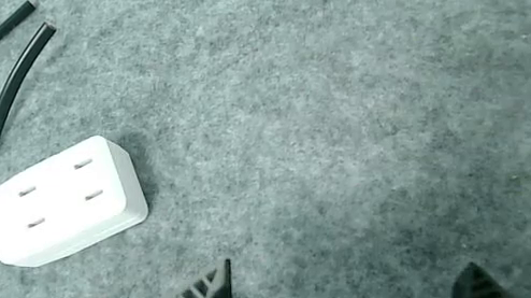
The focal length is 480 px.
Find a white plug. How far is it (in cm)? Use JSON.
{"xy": [80, 197], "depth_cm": 16.0}
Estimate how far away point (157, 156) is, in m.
0.179
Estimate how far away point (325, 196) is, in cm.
16.2
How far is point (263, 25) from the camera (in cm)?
18.3
